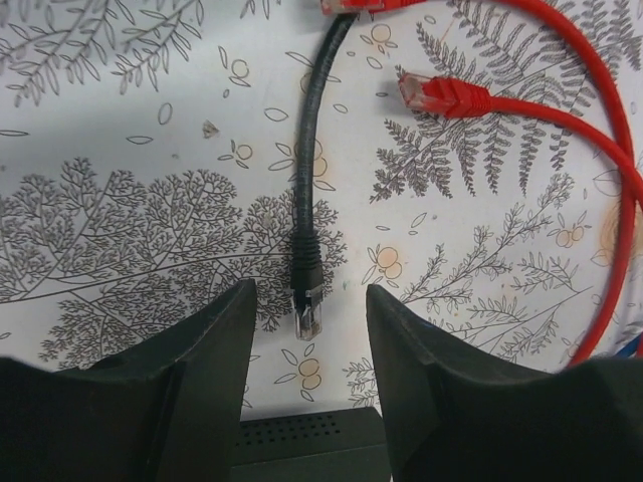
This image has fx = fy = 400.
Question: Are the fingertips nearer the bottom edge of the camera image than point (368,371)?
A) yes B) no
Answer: B

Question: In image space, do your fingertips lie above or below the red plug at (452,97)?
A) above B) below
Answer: B

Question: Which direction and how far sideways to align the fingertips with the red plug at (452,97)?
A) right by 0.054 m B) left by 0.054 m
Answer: A

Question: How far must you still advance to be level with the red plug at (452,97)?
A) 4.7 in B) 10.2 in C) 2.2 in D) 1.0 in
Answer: C

